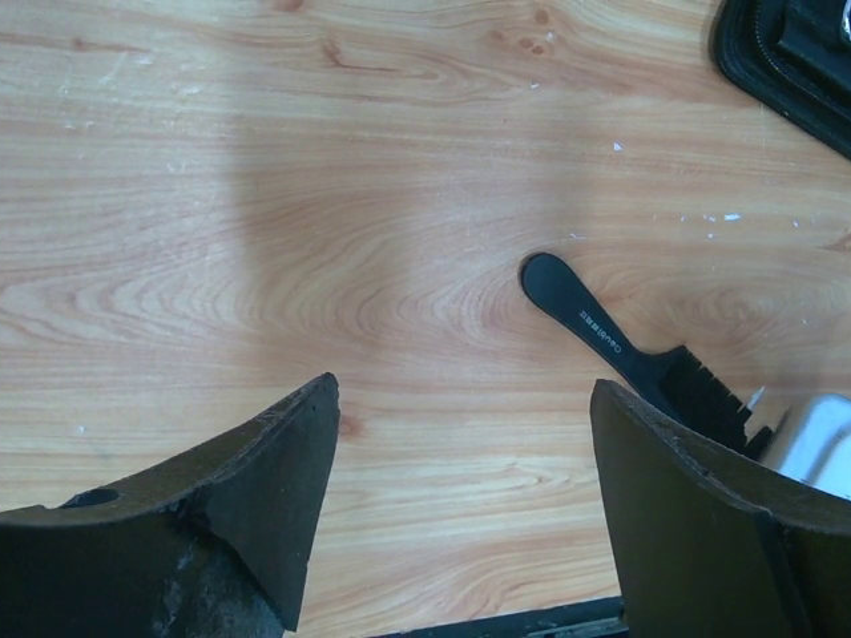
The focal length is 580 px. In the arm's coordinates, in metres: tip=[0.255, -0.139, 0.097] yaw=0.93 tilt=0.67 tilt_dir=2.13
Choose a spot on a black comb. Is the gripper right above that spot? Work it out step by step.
Black comb: at (672, 379)
Spot straight below the gripper: (402, 309)
Offset right in the image: about 0.131 m
Offset up in the image: about -0.042 m
Image right, in the arm's axes = (cos(yaw), sin(yaw)) = (cos(0.93), sin(0.93)) = (0.598, 0.802)
Image up, in the arm's axes = (-sin(yaw), cos(yaw)) = (-0.802, 0.598)
Move = offset right * image right + offset up * image up = 0.131 * (0.598, 0.802) + (-0.042) * (-0.802, 0.598) = (0.112, 0.080) m
New position = tip + move = (0.255, -0.139) + (0.112, 0.080) = (0.367, -0.059) m
Distance to move = sqrt(0.112^2 + 0.080^2) = 0.138 m
Lined up (within 0.02 m)? 0.138 >= 0.02, so no
